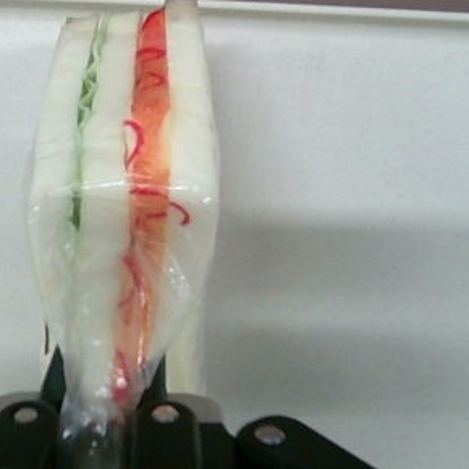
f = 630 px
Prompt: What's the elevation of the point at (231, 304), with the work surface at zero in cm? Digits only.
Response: 0.0

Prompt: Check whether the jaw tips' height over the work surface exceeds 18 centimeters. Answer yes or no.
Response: no

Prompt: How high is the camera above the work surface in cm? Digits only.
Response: 26.7

